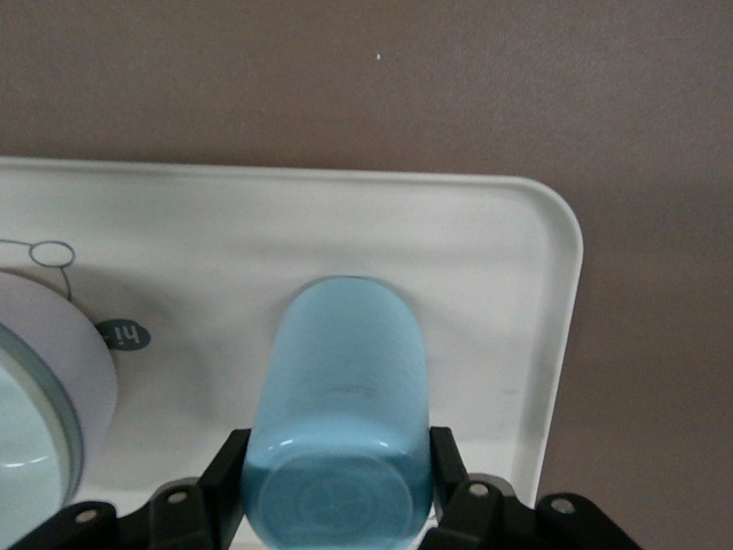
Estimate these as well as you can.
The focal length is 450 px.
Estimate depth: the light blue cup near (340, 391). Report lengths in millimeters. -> 133 millimeters
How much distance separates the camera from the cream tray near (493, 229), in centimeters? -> 18.9 centimeters
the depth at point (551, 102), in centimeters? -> 17.5 centimeters
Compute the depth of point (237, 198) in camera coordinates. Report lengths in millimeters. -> 184 millimeters
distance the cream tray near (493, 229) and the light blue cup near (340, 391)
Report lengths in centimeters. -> 9.9 centimeters
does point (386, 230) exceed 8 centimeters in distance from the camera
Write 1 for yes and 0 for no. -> 1
